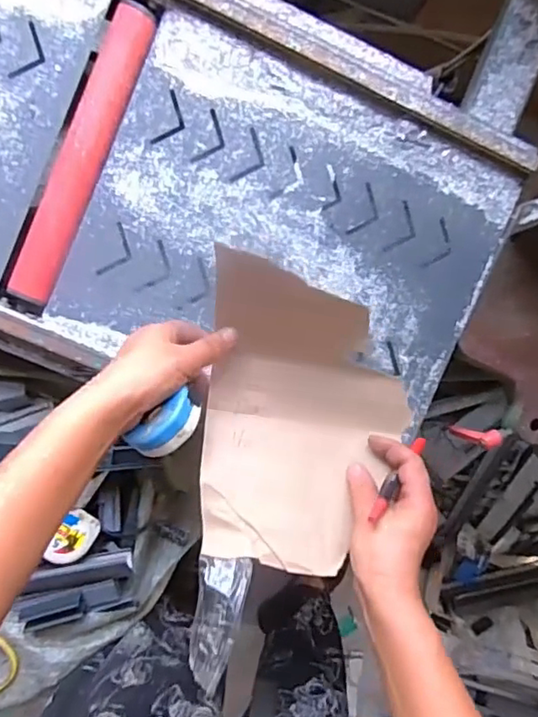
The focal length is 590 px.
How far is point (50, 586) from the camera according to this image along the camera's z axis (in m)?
0.677

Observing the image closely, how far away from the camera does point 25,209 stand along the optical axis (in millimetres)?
614

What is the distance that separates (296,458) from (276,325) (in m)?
0.118

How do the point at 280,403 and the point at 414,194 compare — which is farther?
the point at 414,194

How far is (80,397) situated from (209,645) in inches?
8.09

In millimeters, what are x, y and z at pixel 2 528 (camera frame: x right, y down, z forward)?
(-165, 109, 365)

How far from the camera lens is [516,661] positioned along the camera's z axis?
4.271 feet

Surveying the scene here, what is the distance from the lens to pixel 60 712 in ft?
1.791

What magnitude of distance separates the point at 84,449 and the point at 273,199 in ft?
1.113

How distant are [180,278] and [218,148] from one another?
13.6cm

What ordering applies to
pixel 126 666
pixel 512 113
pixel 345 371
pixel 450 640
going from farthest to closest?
pixel 450 640, pixel 512 113, pixel 126 666, pixel 345 371

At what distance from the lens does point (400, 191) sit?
63.4 cm

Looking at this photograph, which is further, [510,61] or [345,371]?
[510,61]

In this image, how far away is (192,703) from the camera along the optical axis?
546 millimetres

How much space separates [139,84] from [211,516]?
0.431 m

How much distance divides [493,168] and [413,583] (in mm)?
444

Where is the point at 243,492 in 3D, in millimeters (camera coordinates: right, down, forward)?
(-21, 119, 498)

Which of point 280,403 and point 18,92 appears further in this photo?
point 18,92

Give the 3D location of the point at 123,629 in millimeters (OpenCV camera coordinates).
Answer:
(-171, 326, 675)

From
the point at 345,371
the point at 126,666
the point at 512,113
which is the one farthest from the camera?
the point at 512,113

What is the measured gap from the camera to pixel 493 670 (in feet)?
4.249

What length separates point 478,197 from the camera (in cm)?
63.8

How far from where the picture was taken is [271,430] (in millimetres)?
520
